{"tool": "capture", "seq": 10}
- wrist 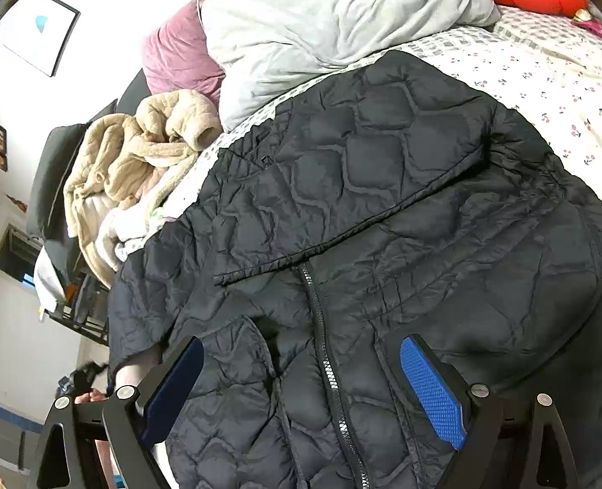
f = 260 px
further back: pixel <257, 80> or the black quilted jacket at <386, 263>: pixel <257, 80>
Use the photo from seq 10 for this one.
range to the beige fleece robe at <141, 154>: 696 mm
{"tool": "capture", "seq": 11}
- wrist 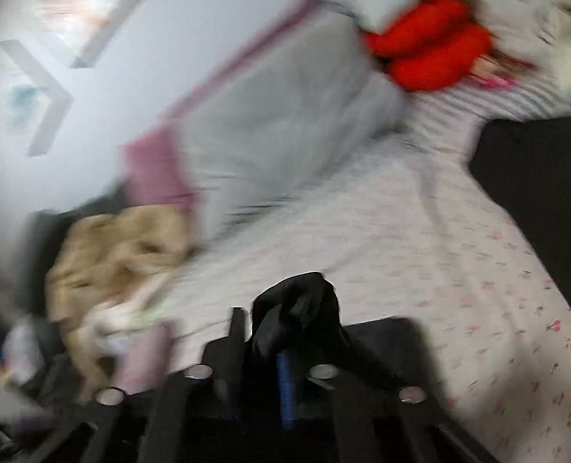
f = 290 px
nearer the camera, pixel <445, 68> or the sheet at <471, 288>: the sheet at <471, 288>
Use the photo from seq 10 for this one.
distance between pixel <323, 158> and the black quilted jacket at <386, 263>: 138 mm
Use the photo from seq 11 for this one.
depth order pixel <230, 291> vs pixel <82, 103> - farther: pixel <82, 103>
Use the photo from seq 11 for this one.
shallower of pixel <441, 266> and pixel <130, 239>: pixel <441, 266>
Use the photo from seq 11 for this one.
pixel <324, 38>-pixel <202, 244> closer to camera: pixel <324, 38>
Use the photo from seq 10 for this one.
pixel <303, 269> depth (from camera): 291 mm
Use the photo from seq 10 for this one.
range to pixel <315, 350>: 226 mm
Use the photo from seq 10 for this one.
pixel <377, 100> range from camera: 264 mm
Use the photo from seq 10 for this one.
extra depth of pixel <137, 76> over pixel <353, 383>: 626 mm
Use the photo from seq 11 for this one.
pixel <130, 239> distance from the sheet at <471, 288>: 1176 mm
